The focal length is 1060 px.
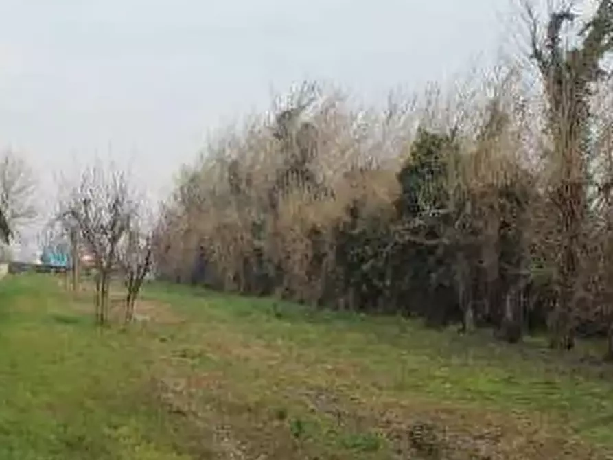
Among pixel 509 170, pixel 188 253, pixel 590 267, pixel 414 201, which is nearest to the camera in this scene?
pixel 590 267

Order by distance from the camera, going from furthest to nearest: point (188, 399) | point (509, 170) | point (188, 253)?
point (188, 253)
point (509, 170)
point (188, 399)

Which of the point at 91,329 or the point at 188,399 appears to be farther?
the point at 91,329

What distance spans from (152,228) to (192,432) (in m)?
34.5

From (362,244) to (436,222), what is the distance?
6.77m

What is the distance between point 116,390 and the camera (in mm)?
13922

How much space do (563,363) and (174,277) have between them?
4551 cm

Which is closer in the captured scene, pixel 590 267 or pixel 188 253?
pixel 590 267

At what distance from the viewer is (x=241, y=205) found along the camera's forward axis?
54531 mm

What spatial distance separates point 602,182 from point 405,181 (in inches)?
556

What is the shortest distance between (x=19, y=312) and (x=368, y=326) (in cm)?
1008

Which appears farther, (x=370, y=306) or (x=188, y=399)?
(x=370, y=306)

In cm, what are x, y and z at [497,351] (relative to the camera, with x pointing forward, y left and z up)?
(2403, -434, -276)

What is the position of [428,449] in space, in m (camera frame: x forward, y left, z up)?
(11.48, -1.32, -2.38)

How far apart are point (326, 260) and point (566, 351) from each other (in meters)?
18.6

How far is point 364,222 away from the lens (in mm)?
39031

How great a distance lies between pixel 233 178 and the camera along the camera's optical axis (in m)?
56.8

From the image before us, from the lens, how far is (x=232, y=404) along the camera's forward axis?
1399 cm

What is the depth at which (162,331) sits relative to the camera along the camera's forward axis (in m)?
25.3

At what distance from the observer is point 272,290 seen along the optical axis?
5059 centimetres

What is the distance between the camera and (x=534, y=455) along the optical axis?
1130cm

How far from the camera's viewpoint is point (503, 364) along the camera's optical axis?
2058 centimetres

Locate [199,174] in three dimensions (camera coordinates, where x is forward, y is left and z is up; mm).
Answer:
(62250, 6311, 3257)
